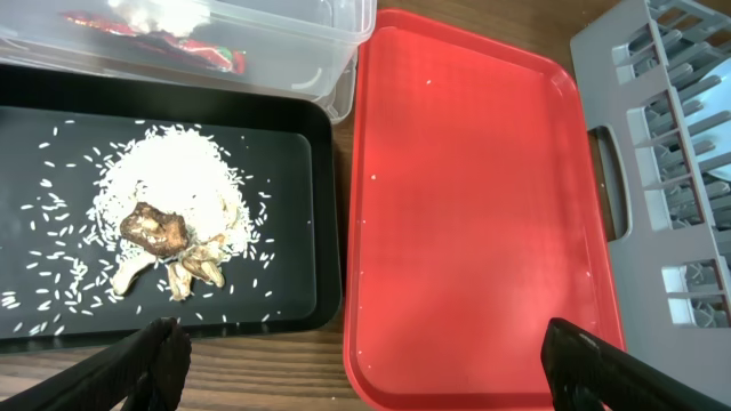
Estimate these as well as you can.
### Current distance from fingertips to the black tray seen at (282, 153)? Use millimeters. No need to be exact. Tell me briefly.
Distance is 262 millimeters.

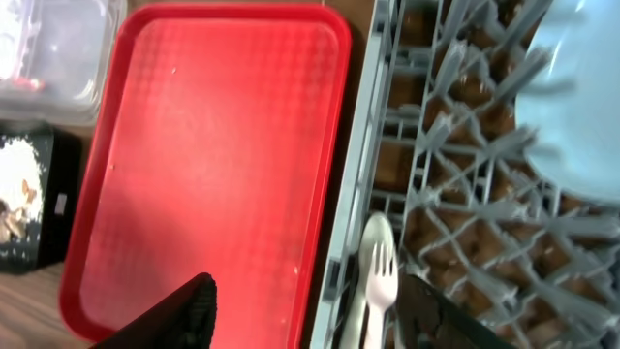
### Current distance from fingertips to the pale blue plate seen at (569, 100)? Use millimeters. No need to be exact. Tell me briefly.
Distance is 258 millimeters.

